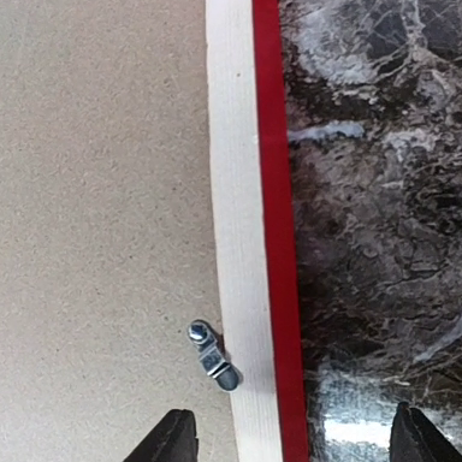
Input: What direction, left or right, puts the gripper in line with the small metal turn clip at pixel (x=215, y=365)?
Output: left
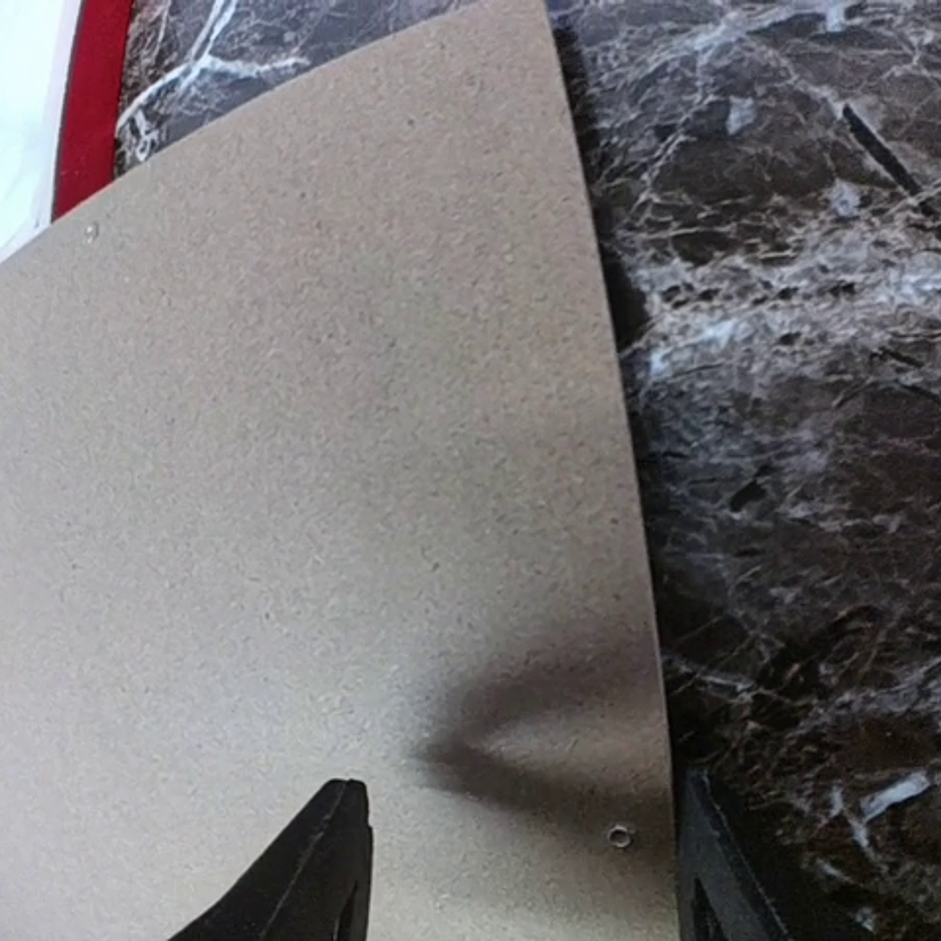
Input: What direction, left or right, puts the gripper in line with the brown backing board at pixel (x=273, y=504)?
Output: left
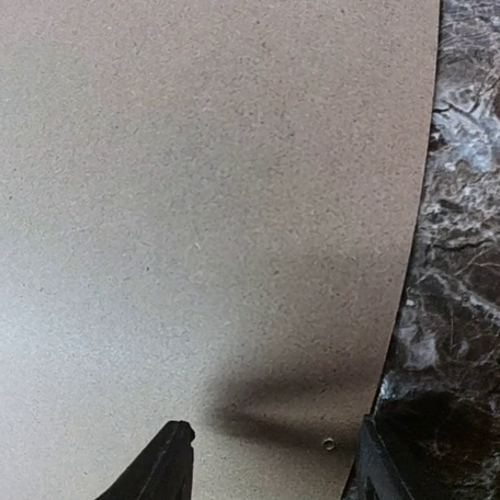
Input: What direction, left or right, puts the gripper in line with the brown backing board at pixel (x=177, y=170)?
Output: left
